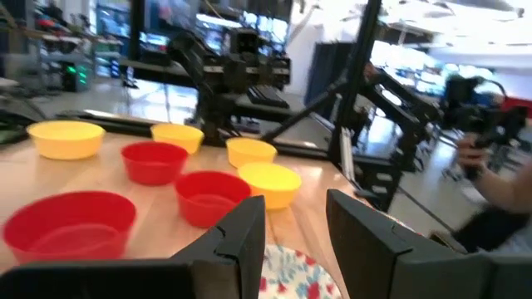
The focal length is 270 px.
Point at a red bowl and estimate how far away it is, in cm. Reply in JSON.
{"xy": [154, 159], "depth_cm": 54.5}
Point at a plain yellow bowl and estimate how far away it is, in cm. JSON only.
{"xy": [67, 139], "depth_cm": 48.1}
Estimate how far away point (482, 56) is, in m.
3.796
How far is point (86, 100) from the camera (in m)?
3.675
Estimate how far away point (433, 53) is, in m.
4.076
